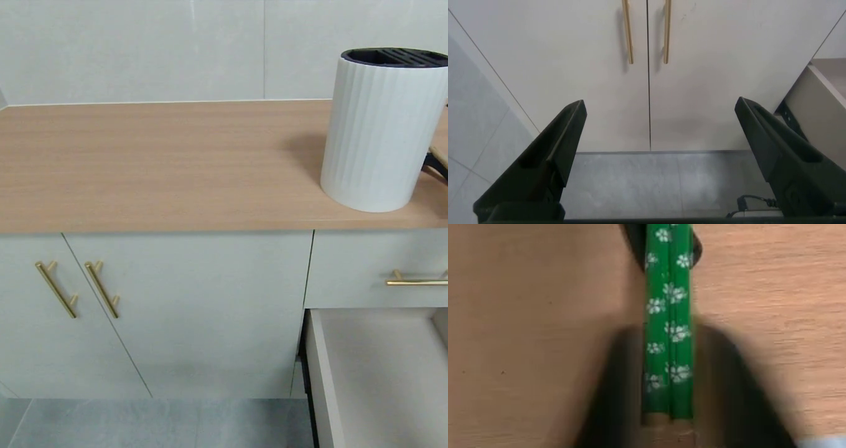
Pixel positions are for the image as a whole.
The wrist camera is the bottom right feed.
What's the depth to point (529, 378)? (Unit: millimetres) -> 147mm.
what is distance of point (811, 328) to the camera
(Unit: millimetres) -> I'd say 161mm.
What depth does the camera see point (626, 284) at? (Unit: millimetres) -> I'd say 163mm.
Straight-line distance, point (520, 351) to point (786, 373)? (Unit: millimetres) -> I get 99mm.
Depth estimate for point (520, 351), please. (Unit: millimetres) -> Roughly 150mm from the viewpoint.
